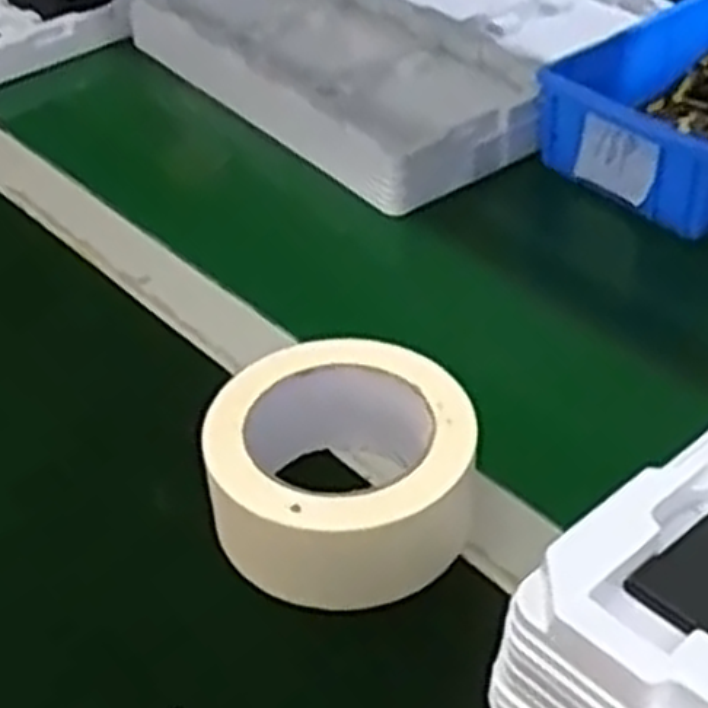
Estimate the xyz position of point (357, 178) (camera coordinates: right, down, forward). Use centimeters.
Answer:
(0.1, -10.5, 68.4)

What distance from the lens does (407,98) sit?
0.71 meters

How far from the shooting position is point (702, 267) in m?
0.66

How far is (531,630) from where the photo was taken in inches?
10.42

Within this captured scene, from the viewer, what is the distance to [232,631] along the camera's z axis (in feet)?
1.48

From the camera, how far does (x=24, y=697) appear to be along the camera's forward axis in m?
0.42

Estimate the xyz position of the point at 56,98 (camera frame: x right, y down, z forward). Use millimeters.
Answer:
(-225, -190, 844)

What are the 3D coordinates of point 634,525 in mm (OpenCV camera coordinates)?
(70, 43, 277)

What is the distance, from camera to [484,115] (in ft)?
2.26

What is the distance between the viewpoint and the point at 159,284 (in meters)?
0.62

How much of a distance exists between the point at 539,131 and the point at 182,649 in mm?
403

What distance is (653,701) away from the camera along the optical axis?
245 mm

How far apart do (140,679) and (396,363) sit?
169 millimetres

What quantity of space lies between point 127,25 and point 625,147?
0.41 metres

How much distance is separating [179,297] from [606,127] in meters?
0.26

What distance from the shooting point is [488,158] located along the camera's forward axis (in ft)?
2.27

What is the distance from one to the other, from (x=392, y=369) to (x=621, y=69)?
0.33 meters
